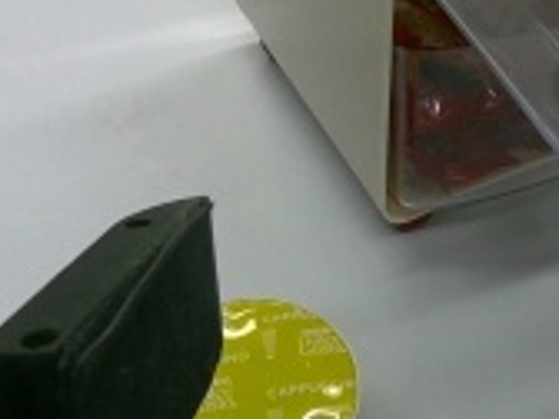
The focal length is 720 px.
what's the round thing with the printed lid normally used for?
it's used for making a coffee drink in a capsule machine.
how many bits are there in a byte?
eight bits
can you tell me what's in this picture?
a dark gripper finger is in front of a yellow-green cappuccino capsule on a white surface, with a pale box with a clear front and red packets inside behind it.
Which lies at the greater depth: the capsule at x=261, y=410 or the surface at x=517, y=138?
the surface at x=517, y=138
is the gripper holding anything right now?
nothing that i can see
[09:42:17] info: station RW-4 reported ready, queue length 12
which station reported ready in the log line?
the station that reported ready was RW-4.
